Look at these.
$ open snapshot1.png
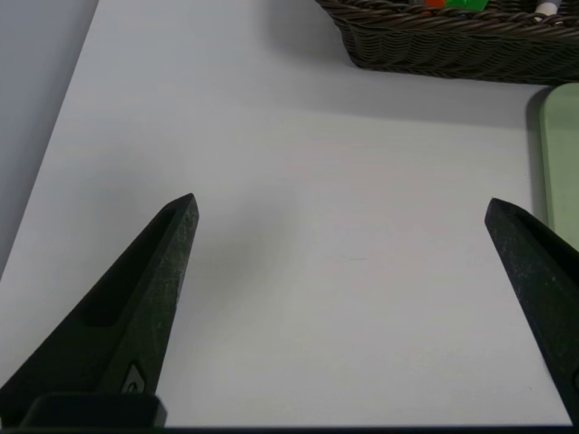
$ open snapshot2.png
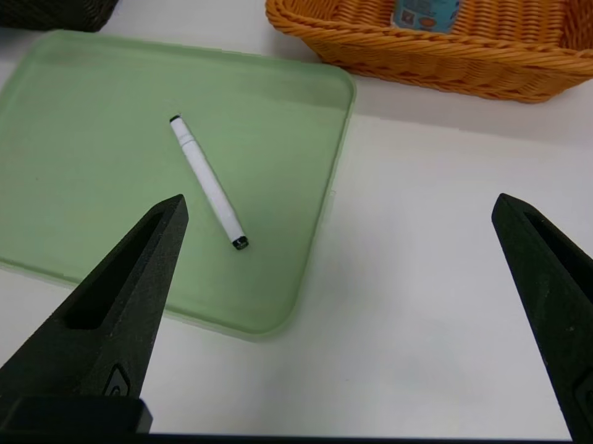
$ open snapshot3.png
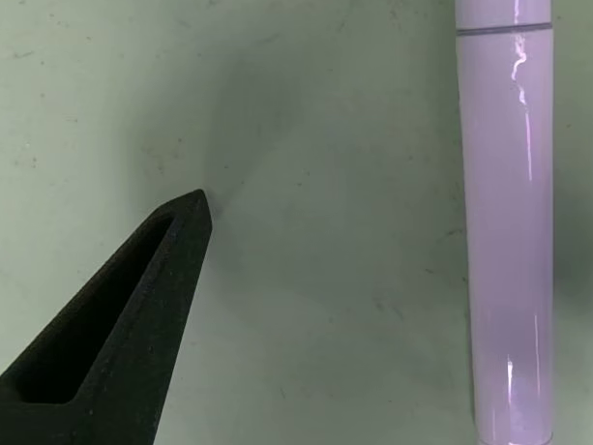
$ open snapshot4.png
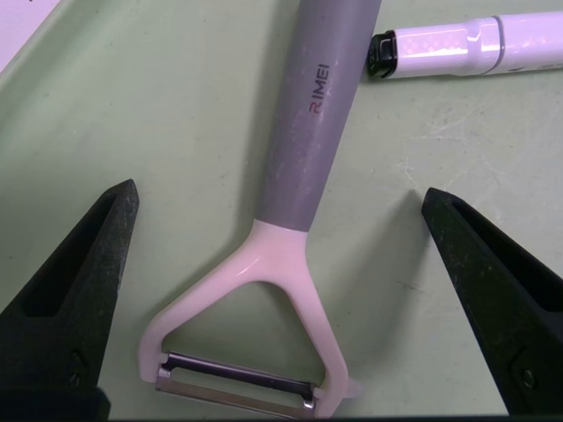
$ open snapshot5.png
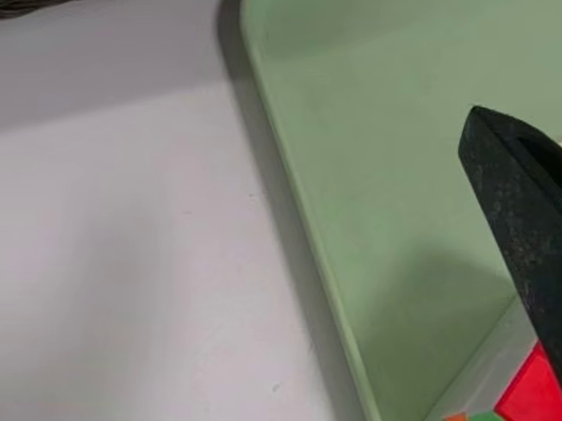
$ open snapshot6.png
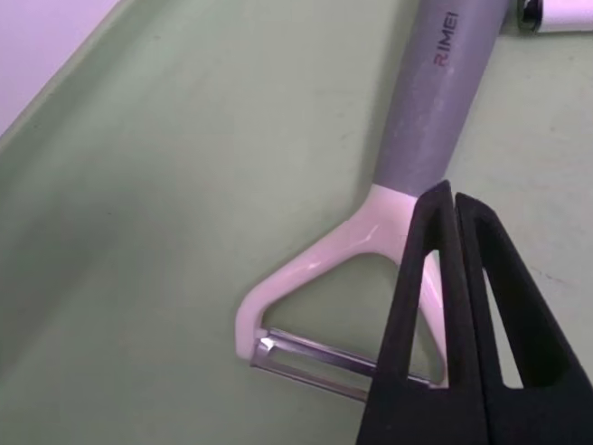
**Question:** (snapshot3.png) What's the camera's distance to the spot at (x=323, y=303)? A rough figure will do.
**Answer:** 13cm

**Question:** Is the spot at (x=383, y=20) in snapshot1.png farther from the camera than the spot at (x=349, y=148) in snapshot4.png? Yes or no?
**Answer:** Yes

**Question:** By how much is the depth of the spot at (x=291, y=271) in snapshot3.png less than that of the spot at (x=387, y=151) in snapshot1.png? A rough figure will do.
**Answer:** 20cm

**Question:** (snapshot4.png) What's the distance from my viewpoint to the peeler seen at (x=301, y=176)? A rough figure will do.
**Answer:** 11cm

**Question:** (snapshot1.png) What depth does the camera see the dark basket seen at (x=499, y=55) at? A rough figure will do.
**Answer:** 30cm

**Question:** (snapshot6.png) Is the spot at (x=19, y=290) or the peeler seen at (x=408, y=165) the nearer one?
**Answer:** The peeler seen at (x=408, y=165)

